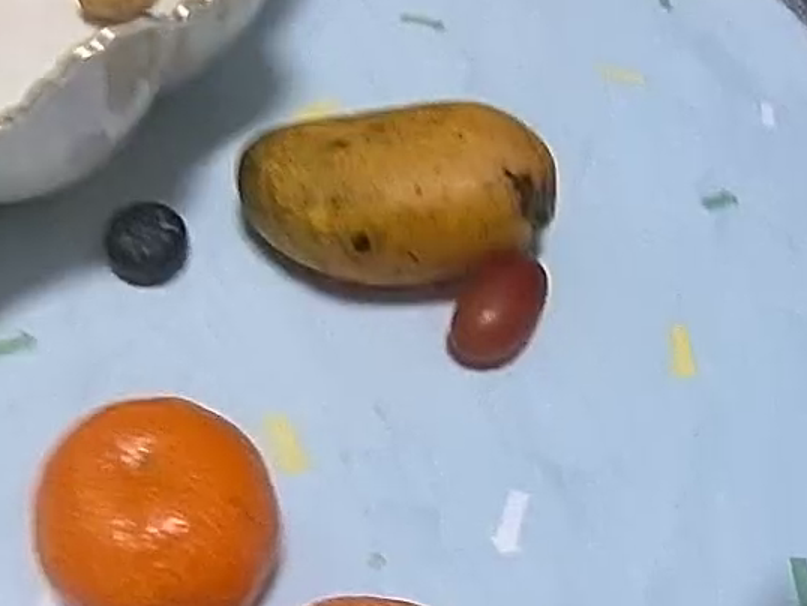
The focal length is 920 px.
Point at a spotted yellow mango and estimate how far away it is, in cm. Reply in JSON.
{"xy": [396, 188], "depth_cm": 19.5}
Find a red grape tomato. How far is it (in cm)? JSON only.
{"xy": [494, 305], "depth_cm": 19.9}
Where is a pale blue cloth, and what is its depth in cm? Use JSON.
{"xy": [684, 245], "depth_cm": 22.2}
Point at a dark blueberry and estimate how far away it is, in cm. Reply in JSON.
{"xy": [144, 240], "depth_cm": 21.6}
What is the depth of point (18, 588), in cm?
17.6
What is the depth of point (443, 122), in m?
0.200
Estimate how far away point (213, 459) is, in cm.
15.7
